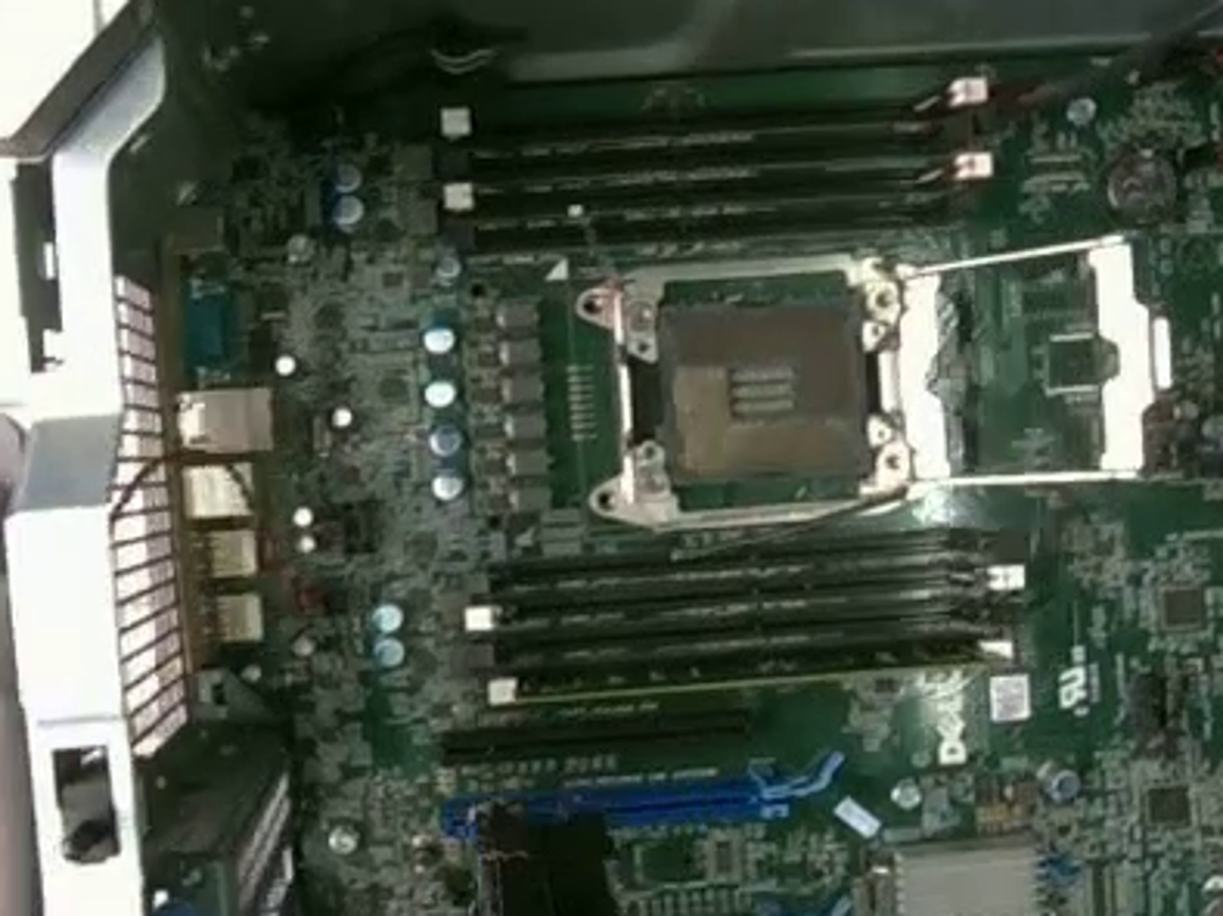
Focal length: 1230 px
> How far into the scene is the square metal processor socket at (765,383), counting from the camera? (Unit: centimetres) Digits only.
35.1
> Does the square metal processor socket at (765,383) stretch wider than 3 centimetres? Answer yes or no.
yes
